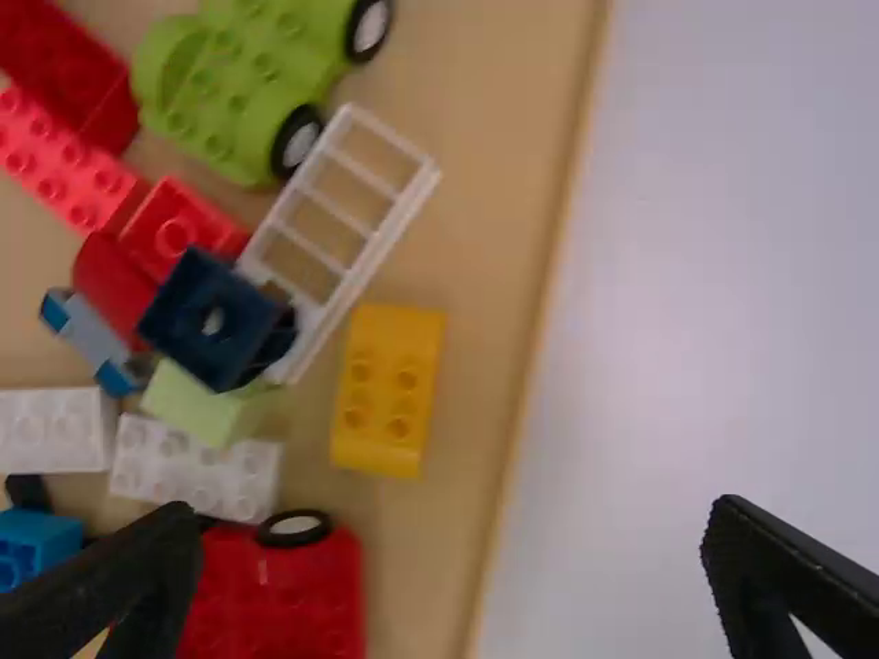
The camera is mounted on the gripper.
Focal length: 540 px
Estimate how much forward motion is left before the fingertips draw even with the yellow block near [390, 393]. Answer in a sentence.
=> The forward distance from the fingertips along the gripper's pointing direction to the yellow block near [390, 393] is 8.8 centimetres.
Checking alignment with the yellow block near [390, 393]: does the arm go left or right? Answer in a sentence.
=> To reach the yellow block near [390, 393], the hand has to go left.
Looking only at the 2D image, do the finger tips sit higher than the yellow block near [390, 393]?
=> No.
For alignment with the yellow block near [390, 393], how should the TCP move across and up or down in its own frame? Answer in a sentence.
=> Aligning the claw with the yellow block near [390, 393] in the gripper frame takes 2.1 centimetres to the left and 2.7 centimetres down.
